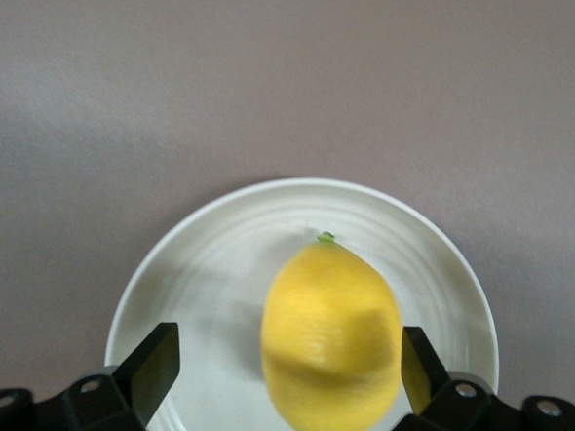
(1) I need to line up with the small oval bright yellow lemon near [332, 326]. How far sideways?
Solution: right: 1.8 cm
